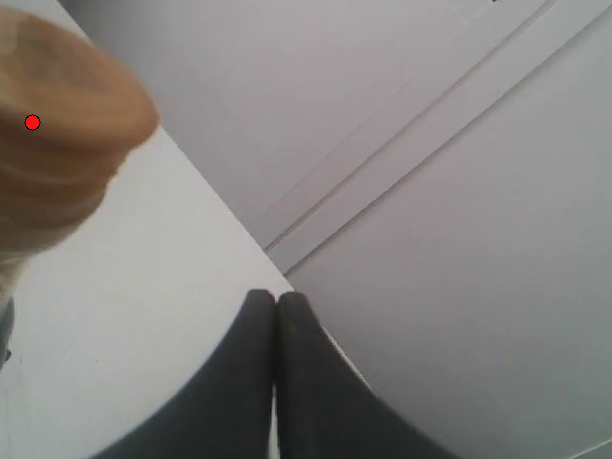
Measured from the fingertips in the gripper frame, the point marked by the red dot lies 3.8 cm left, 5.4 cm up and 2.1 cm back.
